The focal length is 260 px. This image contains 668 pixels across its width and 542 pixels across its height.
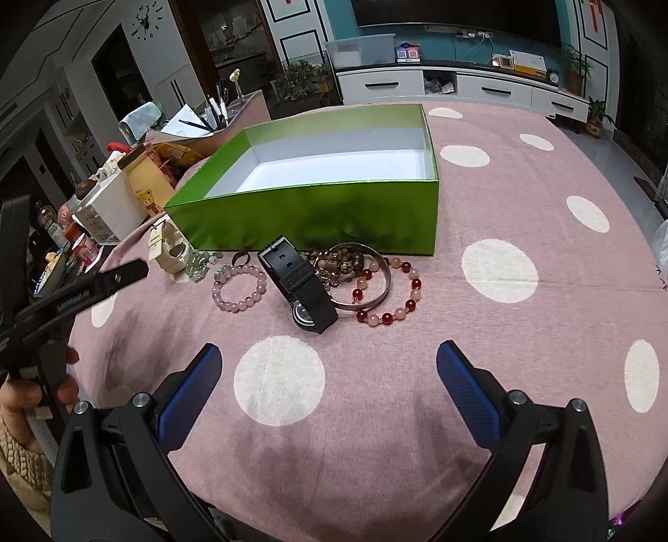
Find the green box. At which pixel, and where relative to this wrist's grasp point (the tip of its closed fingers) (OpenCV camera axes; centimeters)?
(334,217), offset (0.2, -7.9, 7.2)

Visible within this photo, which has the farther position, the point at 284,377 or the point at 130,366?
the point at 130,366

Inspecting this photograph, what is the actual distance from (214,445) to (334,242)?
0.196 m

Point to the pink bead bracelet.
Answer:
(239,289)

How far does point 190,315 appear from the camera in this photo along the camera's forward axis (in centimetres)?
22.9

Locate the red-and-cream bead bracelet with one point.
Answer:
[401, 310]

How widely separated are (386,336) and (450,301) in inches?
2.21

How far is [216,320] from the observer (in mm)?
219

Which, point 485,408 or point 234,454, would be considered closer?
point 485,408

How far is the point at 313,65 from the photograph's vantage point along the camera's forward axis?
5.009 feet

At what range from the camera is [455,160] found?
0.298 meters

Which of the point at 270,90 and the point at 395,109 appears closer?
the point at 395,109

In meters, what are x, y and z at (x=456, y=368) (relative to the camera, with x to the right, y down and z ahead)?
(0.050, 0.039, 0.089)

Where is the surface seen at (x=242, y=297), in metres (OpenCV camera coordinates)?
(-0.081, 0.025, 0.229)

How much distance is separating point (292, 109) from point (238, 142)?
1.566 metres

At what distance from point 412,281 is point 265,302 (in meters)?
0.125

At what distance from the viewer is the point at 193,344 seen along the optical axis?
0.206 meters

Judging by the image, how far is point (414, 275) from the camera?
0.649ft

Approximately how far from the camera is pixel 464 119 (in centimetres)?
38.7

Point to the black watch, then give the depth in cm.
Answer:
[298, 287], 15.5 cm

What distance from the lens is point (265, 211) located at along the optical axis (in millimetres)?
212

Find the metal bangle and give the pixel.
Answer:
(382, 287)
